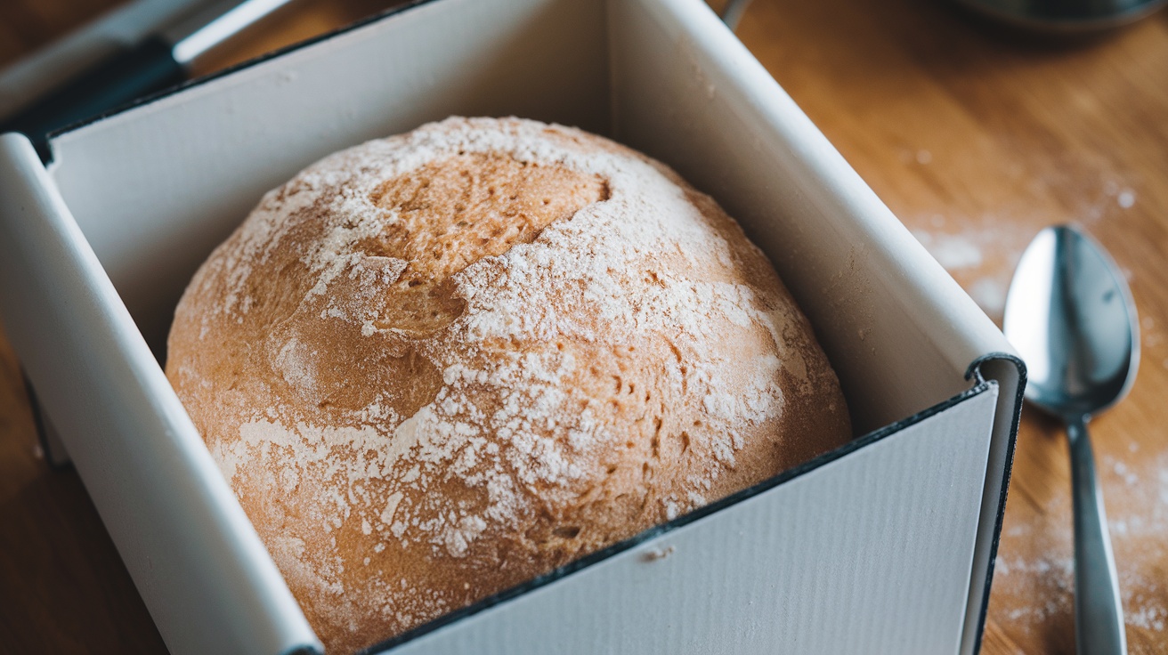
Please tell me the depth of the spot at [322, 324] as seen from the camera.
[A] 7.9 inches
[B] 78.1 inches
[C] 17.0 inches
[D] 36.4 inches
C
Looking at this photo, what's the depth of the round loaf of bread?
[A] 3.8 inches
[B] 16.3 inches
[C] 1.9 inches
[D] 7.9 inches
B
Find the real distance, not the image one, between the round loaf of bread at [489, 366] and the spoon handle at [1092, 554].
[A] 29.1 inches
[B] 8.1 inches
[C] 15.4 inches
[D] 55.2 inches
B
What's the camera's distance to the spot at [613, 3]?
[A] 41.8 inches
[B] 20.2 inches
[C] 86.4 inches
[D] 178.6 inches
B
